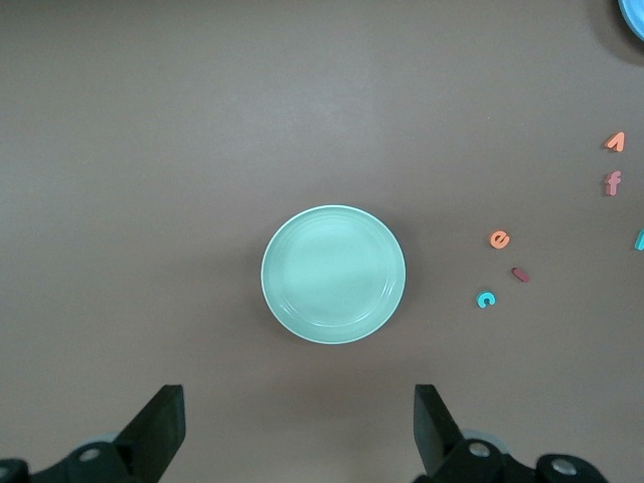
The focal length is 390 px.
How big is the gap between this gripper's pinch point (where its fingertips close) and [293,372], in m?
0.44

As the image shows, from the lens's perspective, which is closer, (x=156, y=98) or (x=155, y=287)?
(x=156, y=98)

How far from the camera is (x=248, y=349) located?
0.58 m

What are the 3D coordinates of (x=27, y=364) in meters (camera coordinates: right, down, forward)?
(-0.441, 0.176, 0.574)

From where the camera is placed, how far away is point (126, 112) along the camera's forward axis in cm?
50.9

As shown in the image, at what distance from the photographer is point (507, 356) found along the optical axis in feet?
1.94

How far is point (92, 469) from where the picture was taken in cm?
9.8

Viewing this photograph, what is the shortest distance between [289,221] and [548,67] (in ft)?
1.31

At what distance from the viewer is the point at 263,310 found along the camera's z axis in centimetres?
56.6

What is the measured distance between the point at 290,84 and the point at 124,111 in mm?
221

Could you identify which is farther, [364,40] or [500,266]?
[500,266]

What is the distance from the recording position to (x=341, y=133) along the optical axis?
0.52 m

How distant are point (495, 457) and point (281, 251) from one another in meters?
0.46

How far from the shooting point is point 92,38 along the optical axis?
1.613 ft

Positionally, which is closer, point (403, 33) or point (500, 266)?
point (403, 33)

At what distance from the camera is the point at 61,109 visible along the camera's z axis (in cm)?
50.7

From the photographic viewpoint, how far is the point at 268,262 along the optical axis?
0.53 metres

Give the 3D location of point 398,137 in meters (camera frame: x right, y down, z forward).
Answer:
(0.099, -0.146, 0.524)

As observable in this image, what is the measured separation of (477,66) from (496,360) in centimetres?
42.3

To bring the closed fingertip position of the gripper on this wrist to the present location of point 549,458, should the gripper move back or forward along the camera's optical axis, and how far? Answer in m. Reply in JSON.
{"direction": "back", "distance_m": 0.066}

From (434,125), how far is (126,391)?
0.59m

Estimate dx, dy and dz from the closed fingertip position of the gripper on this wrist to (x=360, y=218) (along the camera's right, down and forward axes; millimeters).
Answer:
(59, -99, 366)

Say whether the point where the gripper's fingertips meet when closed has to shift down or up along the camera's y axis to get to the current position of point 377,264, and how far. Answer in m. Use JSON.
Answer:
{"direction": "up", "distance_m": 0.036}

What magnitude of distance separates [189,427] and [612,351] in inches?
26.01

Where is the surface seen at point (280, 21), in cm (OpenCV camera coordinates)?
(-5.7, -28.6, 49.3)
